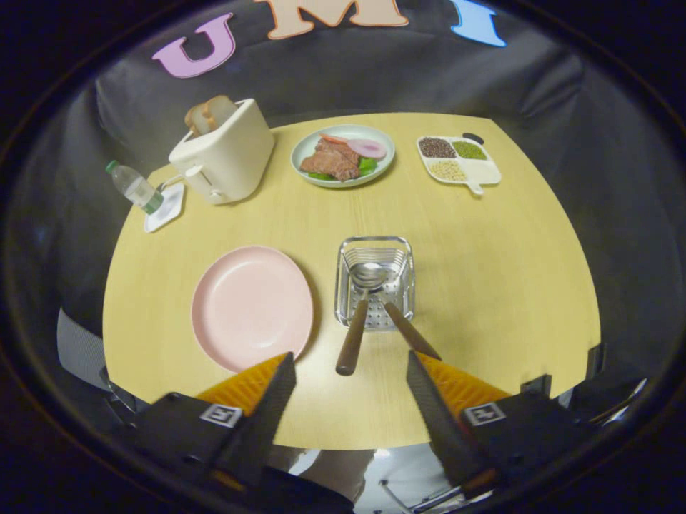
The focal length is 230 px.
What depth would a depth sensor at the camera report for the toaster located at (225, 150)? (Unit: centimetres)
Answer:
31.2
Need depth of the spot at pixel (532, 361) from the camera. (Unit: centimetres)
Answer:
22.8
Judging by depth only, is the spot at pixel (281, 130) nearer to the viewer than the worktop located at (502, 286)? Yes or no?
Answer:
No
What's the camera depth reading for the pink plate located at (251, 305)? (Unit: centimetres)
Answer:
32.8
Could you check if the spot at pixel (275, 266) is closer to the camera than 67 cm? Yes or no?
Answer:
Yes
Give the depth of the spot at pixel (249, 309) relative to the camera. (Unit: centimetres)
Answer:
32.6
